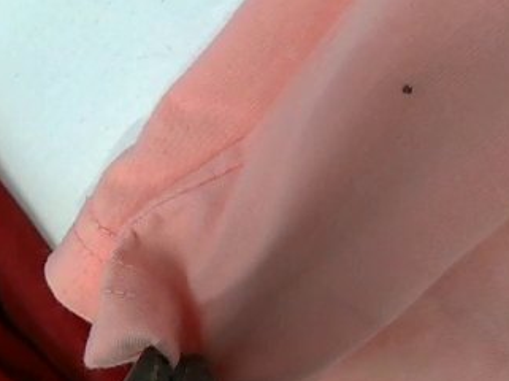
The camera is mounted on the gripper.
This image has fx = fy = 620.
**Question:** Moving the pink cloth seen at (444, 277) away from the photo's centre by pulling: which side is the puller on, right or left?
A) right
B) left
**Answer:** A

**Question:** To set a sponge in the opposite half of the image from the part of the pink cloth seen at (444, 277), should the robot put it in the right or left half?
A) left
B) right
**Answer:** A

